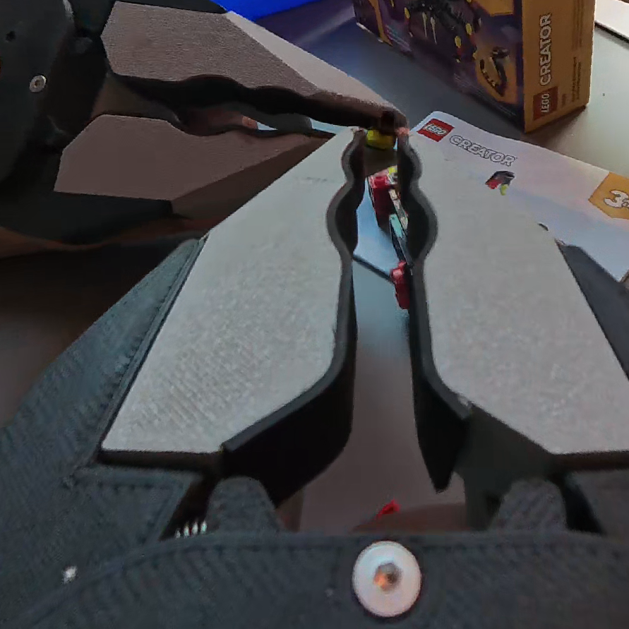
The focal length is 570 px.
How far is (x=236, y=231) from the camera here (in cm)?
10.0

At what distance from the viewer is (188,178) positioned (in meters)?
0.159

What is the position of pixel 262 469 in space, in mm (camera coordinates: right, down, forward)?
(-5, 16, 73)

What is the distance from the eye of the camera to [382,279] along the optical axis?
0.790ft

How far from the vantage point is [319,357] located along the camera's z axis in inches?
3.10

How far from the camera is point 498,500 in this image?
77mm

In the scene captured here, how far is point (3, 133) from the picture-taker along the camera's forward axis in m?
0.179

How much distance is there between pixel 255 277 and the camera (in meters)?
0.091

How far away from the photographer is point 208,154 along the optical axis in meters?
0.157

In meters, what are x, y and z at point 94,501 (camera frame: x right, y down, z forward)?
(-0.022, 0.018, 0.068)

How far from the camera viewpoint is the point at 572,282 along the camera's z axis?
0.085 m

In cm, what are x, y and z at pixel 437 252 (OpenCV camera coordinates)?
(2.1, -1.1, 9.2)
